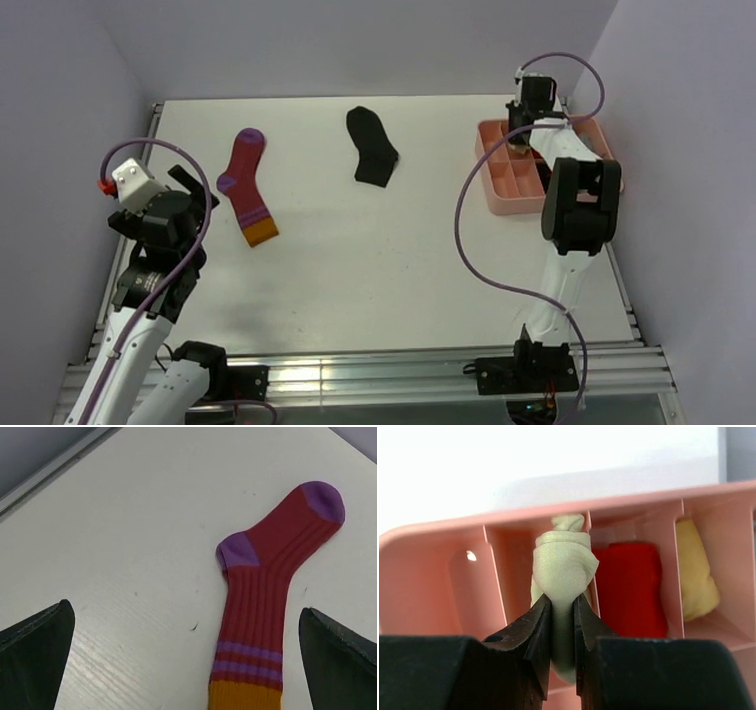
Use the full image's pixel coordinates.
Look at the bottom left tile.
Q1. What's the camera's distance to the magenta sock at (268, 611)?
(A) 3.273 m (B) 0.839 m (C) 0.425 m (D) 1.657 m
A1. C

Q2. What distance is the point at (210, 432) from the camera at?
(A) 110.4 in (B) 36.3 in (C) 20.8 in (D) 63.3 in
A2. C

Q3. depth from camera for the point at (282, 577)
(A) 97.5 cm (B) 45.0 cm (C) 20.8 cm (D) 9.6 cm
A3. B

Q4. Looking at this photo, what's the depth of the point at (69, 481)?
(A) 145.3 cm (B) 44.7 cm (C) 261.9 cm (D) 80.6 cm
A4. B

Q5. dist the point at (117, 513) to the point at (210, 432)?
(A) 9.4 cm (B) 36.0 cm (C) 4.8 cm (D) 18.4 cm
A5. D

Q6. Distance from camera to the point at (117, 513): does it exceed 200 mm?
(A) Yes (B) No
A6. A

